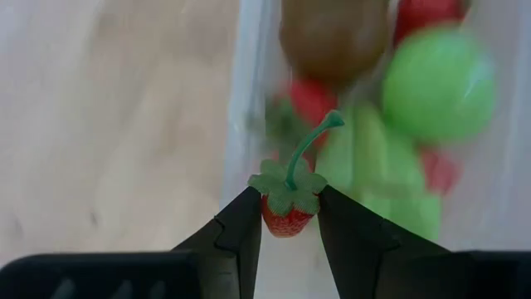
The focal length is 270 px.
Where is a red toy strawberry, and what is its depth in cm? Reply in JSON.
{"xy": [288, 185], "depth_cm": 10.0}
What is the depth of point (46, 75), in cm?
16.9
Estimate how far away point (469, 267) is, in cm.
3.7
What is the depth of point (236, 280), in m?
0.06
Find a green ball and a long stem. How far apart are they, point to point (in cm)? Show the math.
Green ball: pixel (440, 92), depth ≈ 10.7 cm
Long stem: pixel (333, 121), depth ≈ 12.0 cm
Gap in the image plane ≈ 4.1 cm
Depth gap = 12.0 - 10.7 = 1.3 cm
Straight-line distance = √(gap in the image plane² + depth gap²) = √(4.1² + 1.3²) = 4.3 cm
